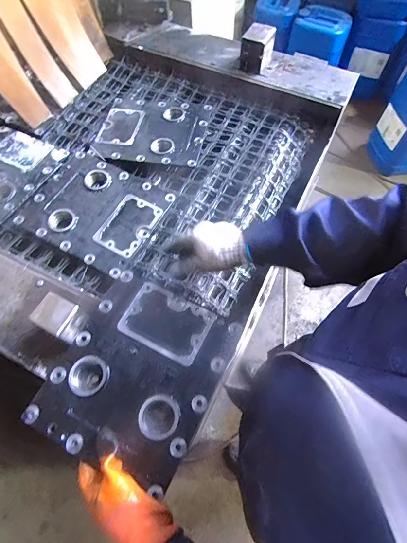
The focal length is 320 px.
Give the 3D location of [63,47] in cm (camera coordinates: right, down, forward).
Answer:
(-32.9, -52.6, 74.7)

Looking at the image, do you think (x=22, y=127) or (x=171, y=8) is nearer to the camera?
(x=22, y=127)

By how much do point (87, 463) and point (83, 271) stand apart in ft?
1.035

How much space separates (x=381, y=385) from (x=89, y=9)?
0.998m

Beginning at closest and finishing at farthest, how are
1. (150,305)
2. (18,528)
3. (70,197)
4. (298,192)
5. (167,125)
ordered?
(150,305) < (70,197) < (167,125) < (298,192) < (18,528)

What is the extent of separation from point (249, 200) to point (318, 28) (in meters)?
1.405

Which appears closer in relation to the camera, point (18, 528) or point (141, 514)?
point (141, 514)

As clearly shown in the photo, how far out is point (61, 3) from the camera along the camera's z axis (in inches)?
27.90

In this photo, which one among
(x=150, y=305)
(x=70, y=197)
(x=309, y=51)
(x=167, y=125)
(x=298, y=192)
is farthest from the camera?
(x=309, y=51)

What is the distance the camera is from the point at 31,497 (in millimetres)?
1188

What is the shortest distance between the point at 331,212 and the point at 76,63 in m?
0.746

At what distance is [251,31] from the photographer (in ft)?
2.360

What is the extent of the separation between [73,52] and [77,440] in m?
0.838

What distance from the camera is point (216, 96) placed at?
2.631 feet

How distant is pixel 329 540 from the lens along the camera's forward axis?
178 millimetres

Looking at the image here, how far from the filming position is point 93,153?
699 mm

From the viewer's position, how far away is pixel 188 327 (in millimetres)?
473

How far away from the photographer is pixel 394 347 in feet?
0.671

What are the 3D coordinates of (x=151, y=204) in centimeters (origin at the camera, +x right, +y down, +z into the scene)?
(-10.4, -13.5, 64.2)

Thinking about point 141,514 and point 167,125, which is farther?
point 167,125

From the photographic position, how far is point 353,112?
69.16 inches

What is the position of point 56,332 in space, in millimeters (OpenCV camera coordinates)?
(-199, 82, 427)

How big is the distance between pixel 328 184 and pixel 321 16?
78.1 cm
